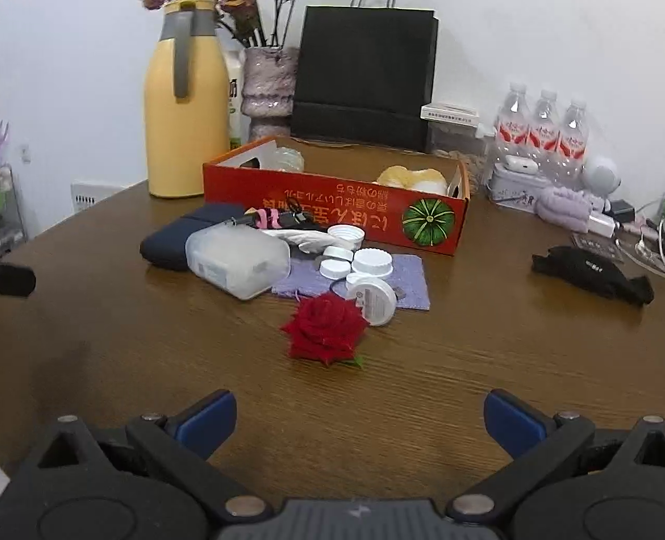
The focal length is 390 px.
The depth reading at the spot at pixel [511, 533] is 4 cm.
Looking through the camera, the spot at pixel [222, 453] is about 20 cm away.
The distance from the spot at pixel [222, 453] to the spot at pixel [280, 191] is 32 cm.
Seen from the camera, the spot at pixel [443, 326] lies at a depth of 32 cm.
